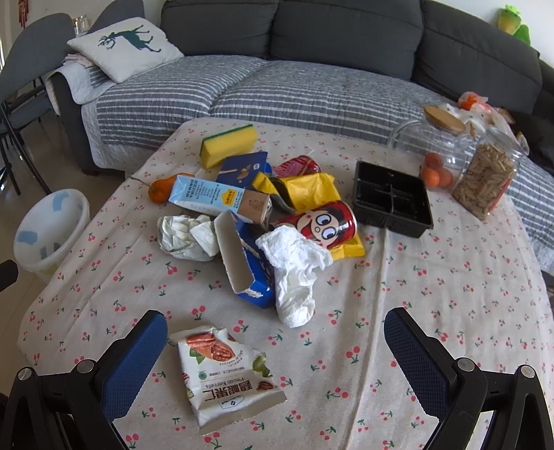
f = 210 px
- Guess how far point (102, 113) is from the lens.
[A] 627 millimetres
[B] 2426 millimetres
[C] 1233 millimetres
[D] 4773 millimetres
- [A] 627 millimetres
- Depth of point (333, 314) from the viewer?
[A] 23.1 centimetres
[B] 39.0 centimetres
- [A] 23.1 centimetres
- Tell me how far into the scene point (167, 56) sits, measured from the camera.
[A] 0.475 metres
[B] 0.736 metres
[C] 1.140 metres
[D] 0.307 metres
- [B] 0.736 metres
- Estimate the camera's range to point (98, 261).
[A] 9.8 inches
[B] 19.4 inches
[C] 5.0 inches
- [A] 9.8 inches
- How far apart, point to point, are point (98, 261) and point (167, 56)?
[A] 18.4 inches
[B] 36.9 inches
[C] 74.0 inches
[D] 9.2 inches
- [B] 36.9 inches
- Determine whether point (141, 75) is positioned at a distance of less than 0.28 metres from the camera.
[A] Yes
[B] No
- [B] No
